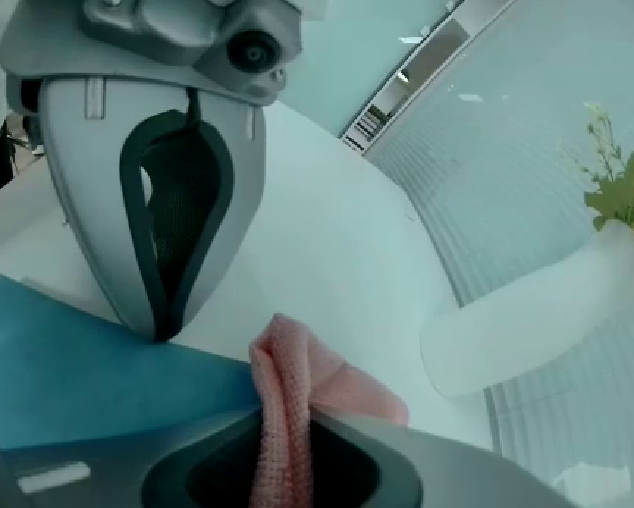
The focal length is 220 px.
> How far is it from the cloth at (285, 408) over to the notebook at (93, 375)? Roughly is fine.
9 centimeters.
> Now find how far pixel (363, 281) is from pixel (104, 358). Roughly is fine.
22 centimeters.
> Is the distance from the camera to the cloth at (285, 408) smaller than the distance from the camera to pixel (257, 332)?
Yes.
